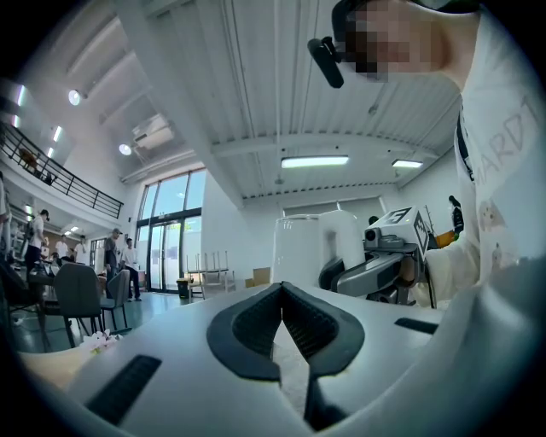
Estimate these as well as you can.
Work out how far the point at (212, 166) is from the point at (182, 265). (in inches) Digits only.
125.2
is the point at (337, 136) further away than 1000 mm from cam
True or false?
true
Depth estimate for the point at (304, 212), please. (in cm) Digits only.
390.7
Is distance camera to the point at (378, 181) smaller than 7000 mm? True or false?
true
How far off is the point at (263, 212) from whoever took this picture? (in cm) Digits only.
370.9
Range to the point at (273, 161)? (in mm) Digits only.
2505
